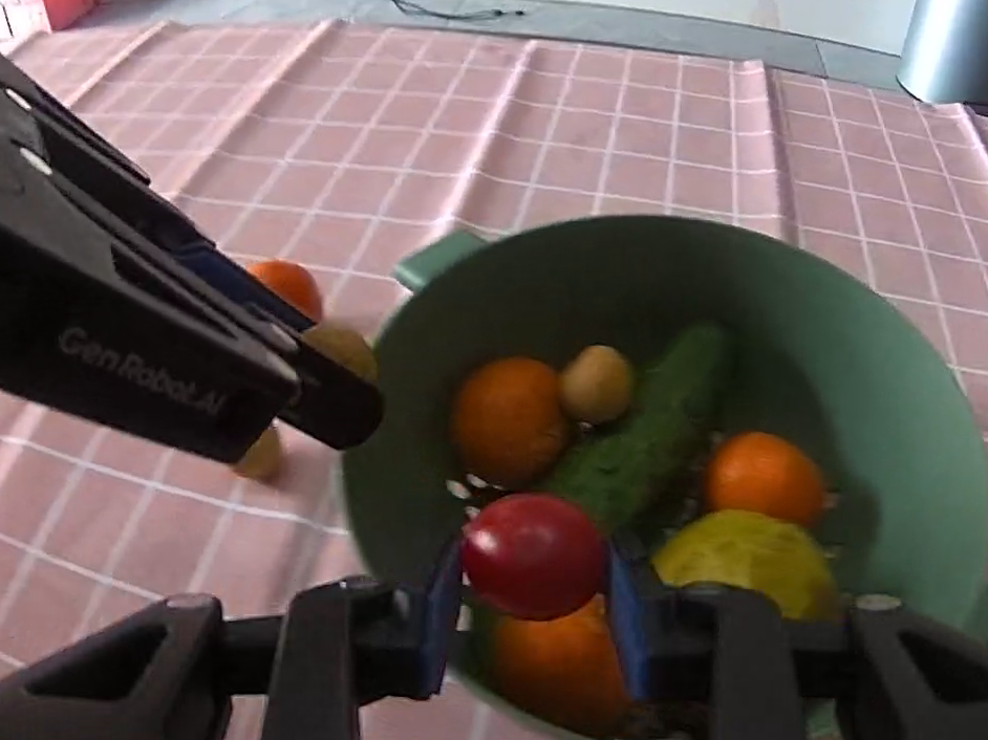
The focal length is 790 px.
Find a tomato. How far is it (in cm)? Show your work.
Pixel: (535, 556)
Edges: (535, 493), (535, 621)
Span in the image = 621 − 493 = 128 px
Real span ≈ 2.3 cm
Depth = focal length × real span ÷ span in the image = 790 × 2.3 ÷ 128 = 14.2 cm
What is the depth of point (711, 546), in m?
0.219
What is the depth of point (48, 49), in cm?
60.0
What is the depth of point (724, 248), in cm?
28.5
